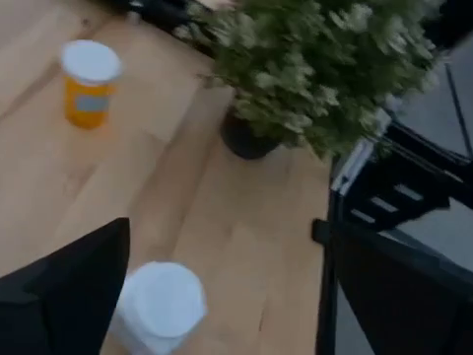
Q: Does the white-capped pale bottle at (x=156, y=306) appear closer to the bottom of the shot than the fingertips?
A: Yes.
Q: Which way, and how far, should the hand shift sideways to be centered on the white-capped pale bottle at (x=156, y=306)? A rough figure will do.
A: 4 cm to the left to line up with the white-capped pale bottle at (x=156, y=306).
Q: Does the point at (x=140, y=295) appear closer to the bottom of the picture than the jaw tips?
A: Yes.
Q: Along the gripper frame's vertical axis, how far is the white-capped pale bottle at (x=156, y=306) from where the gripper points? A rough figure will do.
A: The up/down offset of the white-capped pale bottle at (x=156, y=306) from the tool axis, in gripper coordinates, is 6 cm down.
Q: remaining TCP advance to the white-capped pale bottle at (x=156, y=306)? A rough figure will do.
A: 4 cm forward.
